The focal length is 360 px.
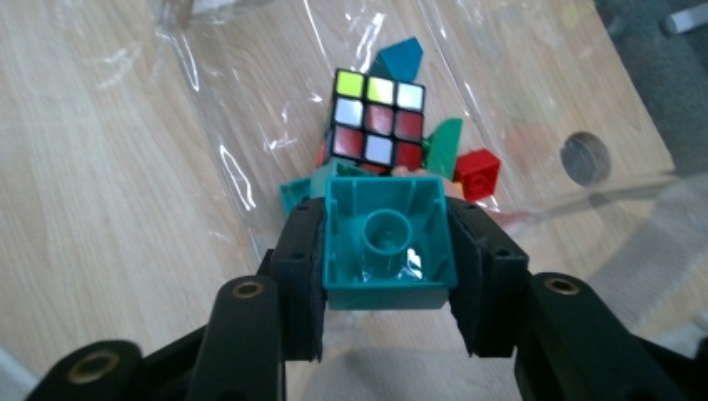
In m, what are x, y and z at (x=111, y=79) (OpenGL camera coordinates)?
(-0.161, 0.081, -0.240)

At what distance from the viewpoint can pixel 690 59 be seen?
4.024 feet

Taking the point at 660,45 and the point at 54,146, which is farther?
the point at 660,45

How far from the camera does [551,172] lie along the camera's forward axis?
300 millimetres

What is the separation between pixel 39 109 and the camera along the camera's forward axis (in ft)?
0.750

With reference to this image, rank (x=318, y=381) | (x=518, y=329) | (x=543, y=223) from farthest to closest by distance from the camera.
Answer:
(x=543, y=223)
(x=318, y=381)
(x=518, y=329)

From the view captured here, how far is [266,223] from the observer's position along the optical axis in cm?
24.7

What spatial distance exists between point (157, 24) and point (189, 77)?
0.145ft

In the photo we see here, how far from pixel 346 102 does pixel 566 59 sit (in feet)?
0.766

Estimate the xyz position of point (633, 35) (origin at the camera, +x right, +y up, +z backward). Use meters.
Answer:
(0.927, 0.546, -1.196)

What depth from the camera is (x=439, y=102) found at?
28.7cm

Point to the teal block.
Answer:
[384,243]

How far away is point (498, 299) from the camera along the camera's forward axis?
0.070 meters

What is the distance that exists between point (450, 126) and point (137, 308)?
233 millimetres

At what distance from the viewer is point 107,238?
0.741 ft

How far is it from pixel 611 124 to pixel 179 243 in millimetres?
365

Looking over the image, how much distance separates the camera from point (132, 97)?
0.241m

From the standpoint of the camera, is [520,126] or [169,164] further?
[520,126]

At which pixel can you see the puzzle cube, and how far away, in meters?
[376,119], 0.211 meters
